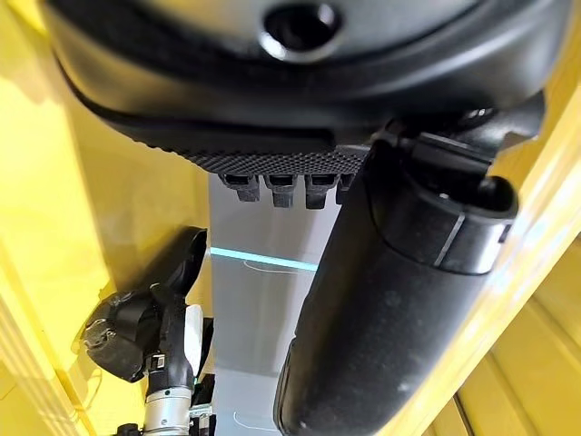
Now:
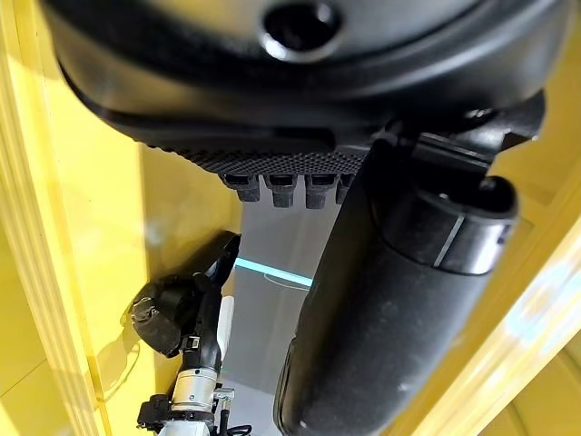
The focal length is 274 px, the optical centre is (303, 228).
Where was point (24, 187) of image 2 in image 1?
out of view
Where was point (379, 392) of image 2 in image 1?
on the gripper
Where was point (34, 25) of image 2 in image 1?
out of view
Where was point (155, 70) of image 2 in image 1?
on the gripper
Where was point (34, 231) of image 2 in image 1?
out of view
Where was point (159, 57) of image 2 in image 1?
on the gripper
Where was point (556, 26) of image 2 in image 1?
on the gripper
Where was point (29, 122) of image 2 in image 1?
out of view
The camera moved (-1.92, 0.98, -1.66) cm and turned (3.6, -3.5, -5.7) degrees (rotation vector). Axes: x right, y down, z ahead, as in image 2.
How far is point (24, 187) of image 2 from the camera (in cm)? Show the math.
Match in image 1: out of view, so can't triangulate
Depth ≈ 17.5 cm
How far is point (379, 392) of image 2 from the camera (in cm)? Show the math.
Match in image 1: it moves with the camera, so can't triangulate
Depth ≈ 8.2 cm
